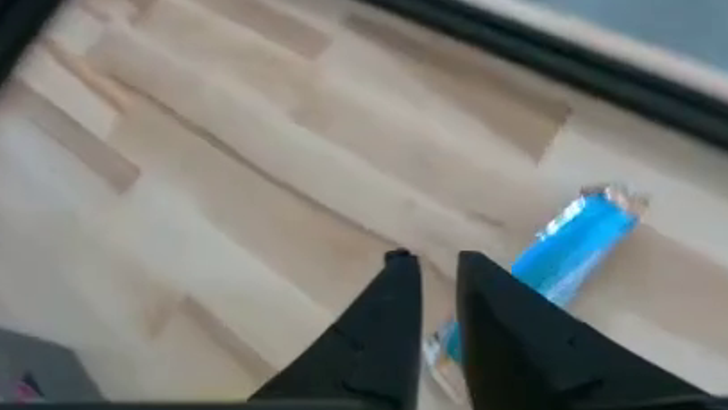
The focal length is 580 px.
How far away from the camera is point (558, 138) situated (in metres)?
0.323

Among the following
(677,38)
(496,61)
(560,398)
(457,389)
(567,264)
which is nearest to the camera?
(560,398)

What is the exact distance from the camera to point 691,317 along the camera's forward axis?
273 mm

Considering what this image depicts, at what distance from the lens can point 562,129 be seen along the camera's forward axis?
0.324 m

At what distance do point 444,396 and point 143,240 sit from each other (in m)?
0.234

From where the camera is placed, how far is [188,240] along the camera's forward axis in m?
0.398

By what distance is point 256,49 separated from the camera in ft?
1.407

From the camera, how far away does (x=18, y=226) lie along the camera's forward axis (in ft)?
1.521

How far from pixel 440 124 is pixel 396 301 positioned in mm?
282

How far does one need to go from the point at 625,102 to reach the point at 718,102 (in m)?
0.045

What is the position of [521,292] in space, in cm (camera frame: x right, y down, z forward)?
(2.3, 1.3, 8.6)

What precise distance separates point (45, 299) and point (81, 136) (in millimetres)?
128

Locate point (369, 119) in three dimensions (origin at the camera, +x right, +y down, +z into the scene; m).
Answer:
(0.004, -0.056, 0.375)

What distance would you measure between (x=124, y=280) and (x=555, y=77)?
31.1 cm

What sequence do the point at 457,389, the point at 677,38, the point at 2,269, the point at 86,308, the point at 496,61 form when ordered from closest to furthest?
the point at 457,389
the point at 496,61
the point at 86,308
the point at 2,269
the point at 677,38

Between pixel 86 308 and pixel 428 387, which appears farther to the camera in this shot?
pixel 86 308

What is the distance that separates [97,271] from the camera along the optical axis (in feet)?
1.375

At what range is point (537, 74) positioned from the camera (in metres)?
0.339

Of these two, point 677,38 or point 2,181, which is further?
point 677,38

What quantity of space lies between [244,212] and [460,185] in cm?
14.5

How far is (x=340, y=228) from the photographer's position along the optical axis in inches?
14.10

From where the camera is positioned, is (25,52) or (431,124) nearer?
(431,124)

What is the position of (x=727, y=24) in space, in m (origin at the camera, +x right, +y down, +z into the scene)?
(0.735, -0.365, 1.120)
